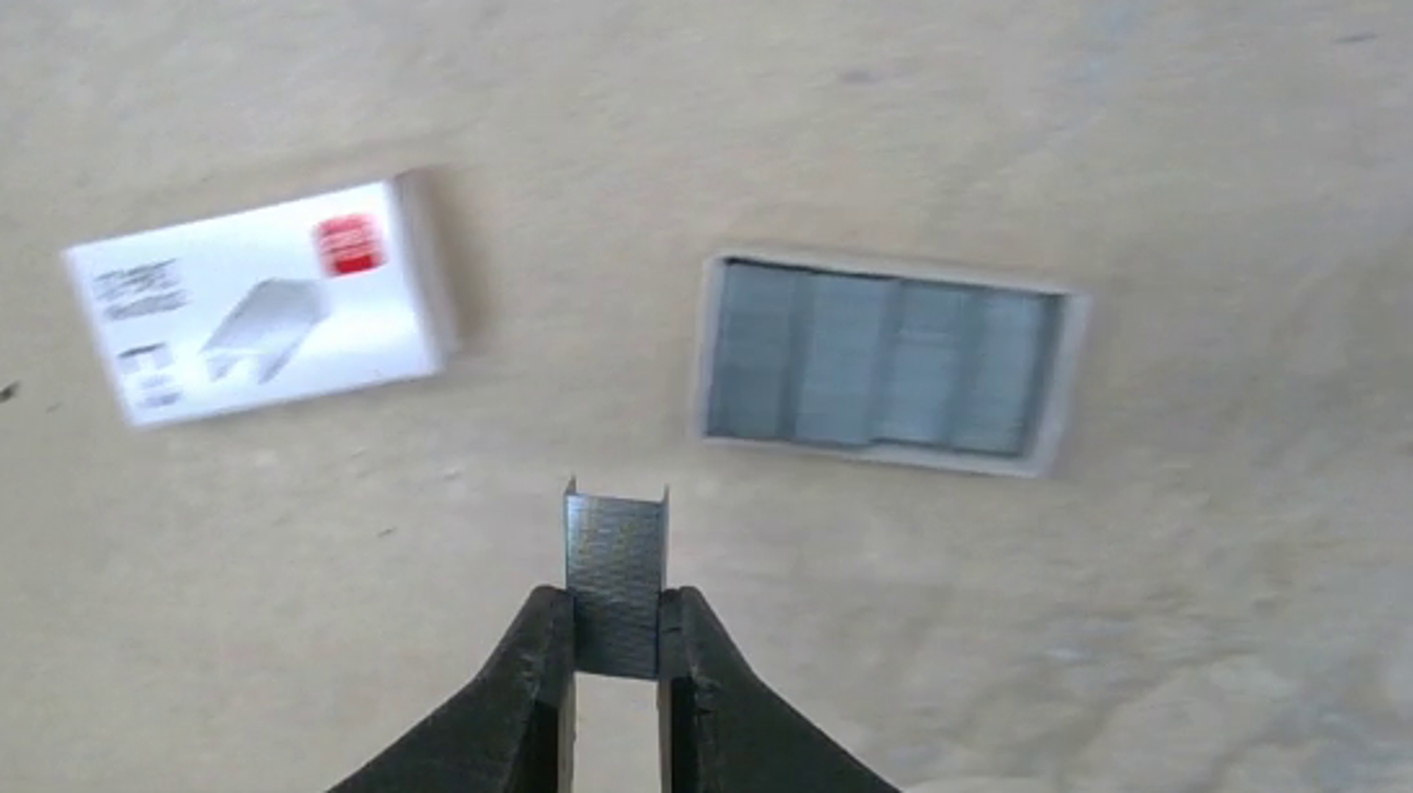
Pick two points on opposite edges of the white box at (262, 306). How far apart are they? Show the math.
Physical size ~ 2.9 cm
Edges: (242, 212), (282, 399)
Apparent size = sqrt((282 - 242)**2 + (399 - 212)**2) = 191 px
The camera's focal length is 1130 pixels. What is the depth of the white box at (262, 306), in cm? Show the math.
Distance from the camera = focal length * physical size / apparent size = 1130 * 2.9 / 191 = 17.2 cm
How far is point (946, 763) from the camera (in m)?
0.21
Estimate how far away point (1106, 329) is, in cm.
17.8
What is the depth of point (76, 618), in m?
0.22
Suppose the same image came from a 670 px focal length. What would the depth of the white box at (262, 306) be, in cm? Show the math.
Distance from the camera = focal length * physical size / apparent size = 670 * 2.9 / 191 = 10.2 cm
